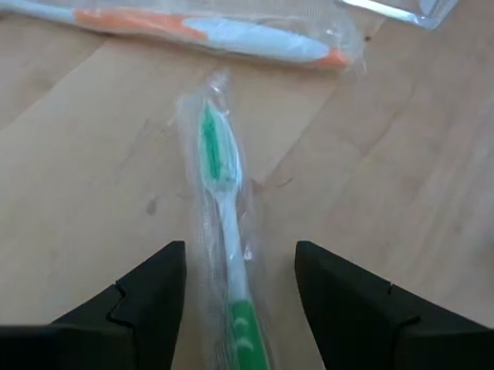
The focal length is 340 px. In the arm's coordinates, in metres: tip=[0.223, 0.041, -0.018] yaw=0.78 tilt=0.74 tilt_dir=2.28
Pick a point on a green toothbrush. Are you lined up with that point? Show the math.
Green toothbrush: pixel (220, 174)
Going straight down, the gripper lands at: (238, 252)
Error right in the picture ≈ -0.007 m
Error up in the picture ≈ 0.023 m
Picture right, in the arm's axes = (cos(yaw), sin(yaw)) = (cos(0.78), sin(0.78)) = (0.711, 0.703)
Picture up, in the arm's axes = (-sin(yaw), cos(yaw)) = (-0.703, 0.711)
Move = error right · picture right + error up · picture up = -0.007 · (0.711, 0.703) + 0.023 · (-0.703, 0.711) = (-0.021, 0.011) m
Target = tip + move = (0.223, 0.041) + (-0.021, 0.011) = (0.202, 0.052) m
Distance to move = √((-0.021)² + 0.011²) = 0.024 m
Lined up (within 0.02 m)? 0.024 ≥ 0.02, so no
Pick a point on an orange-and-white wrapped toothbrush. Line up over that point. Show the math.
Orange-and-white wrapped toothbrush: pixel (204, 31)
Going straight down, the gripper lands at: (238, 252)
Error right in the picture ≈ -0.012 m
Error up in the picture ≈ 0.082 m
Picture right, in the arm's axes = (cos(yaw), sin(yaw)) = (cos(0.78), sin(0.78)) = (0.711, 0.703)
Picture up, in the arm's axes = (-sin(yaw), cos(yaw)) = (-0.703, 0.711)
Move = error right · picture right + error up · picture up = -0.012 · (0.711, 0.703) + 0.082 · (-0.703, 0.711) = (-0.066, 0.050) m
Target = tip + move = (0.223, 0.041) + (-0.066, 0.050) = (0.157, 0.091) m
Distance to move = √((-0.066)² + 0.050²) = 0.083 m
Lined up before moving (within 0.02 m)? 0.083 ≥ 0.02, so no
